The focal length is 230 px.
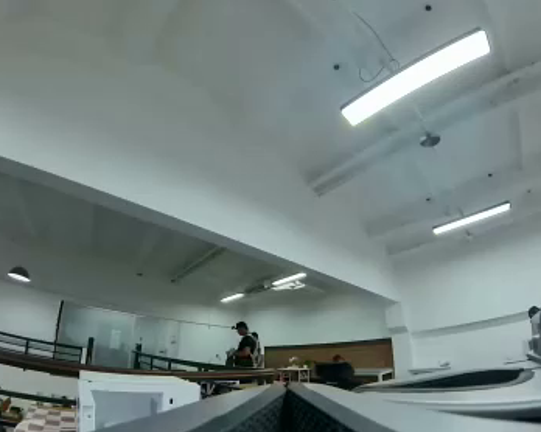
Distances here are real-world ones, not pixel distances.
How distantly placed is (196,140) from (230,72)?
851 millimetres

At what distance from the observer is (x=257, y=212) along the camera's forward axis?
100.25 inches

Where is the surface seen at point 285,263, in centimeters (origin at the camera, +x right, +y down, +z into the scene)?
(16.7, 53.5, 262.5)

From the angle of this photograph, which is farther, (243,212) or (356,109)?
(243,212)

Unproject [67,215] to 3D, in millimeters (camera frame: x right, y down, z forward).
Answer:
(-3945, -193, 3872)

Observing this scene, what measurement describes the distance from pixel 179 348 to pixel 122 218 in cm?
387.0

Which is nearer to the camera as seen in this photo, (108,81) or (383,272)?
(108,81)

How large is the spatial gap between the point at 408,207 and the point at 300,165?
2123 millimetres

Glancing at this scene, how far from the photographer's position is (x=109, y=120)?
183.5 cm

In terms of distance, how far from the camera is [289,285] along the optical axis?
5.417m

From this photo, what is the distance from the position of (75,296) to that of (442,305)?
8.185 meters

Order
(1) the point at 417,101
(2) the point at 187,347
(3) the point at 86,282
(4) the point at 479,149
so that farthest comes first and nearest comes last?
1. (2) the point at 187,347
2. (3) the point at 86,282
3. (4) the point at 479,149
4. (1) the point at 417,101

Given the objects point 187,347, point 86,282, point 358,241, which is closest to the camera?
point 358,241

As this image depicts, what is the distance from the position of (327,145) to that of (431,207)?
2.193 metres

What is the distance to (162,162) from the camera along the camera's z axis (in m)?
2.023

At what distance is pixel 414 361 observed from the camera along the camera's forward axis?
3711 millimetres

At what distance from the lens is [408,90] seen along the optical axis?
5.215 ft

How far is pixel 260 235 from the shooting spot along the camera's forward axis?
242.6cm

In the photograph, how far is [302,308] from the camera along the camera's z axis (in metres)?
6.000

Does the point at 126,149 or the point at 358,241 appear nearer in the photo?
the point at 126,149

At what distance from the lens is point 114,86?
1989 mm

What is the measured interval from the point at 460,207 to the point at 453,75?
2.184 meters

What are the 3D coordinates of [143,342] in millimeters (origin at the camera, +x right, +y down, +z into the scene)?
(-3388, 3174, 5156)
